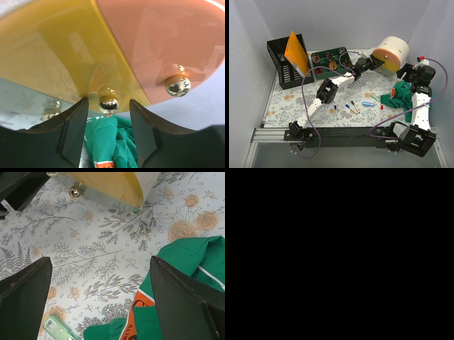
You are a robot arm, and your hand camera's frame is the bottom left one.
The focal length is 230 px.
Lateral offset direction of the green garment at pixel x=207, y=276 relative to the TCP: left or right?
Right, judging by the image.
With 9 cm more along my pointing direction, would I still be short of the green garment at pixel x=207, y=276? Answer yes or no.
no
